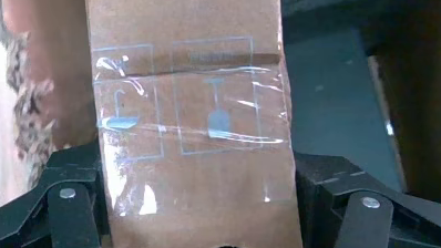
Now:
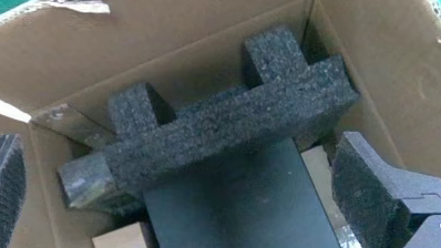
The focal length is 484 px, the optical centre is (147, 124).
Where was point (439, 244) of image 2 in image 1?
on the gripper
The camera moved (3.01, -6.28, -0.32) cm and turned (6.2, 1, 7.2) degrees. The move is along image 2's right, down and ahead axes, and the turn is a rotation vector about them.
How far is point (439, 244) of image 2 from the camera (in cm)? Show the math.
In image 1: it moves with the camera, so can't triangulate
Depth by eye ≈ 10.0 cm
